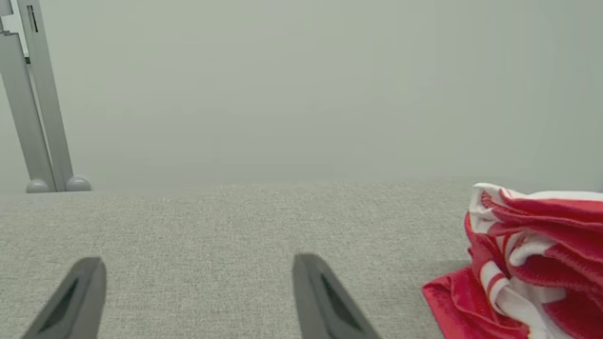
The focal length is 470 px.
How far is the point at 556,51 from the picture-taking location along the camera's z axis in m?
0.819

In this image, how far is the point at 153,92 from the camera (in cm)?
69.5

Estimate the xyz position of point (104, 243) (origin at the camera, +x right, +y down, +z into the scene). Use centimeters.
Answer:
(-14.1, 5.2, 31.9)

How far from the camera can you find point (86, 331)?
82 millimetres

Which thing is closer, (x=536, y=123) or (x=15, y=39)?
(x=15, y=39)

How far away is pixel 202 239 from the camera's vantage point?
335mm

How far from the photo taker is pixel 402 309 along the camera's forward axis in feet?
0.933

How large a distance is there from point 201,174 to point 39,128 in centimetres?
26.7

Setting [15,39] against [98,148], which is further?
[98,148]

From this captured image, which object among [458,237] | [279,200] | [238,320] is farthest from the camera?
[279,200]

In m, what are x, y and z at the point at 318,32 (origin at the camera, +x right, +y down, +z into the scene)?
(0.018, -0.192, 0.722)

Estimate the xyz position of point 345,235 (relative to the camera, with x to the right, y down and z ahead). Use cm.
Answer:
(3.0, 4.8, 35.8)

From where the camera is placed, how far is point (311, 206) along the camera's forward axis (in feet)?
1.318

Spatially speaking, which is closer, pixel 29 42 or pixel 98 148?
pixel 29 42

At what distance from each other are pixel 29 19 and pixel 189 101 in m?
0.252

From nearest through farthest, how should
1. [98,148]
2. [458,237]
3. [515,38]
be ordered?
[458,237] → [98,148] → [515,38]

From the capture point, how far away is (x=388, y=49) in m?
0.756

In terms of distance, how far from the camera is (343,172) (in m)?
0.821

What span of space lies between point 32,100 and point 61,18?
0.129 metres

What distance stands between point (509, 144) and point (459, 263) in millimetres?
585

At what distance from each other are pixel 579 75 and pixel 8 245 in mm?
842

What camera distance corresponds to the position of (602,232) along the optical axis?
21.0cm

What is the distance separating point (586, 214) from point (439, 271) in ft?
0.402
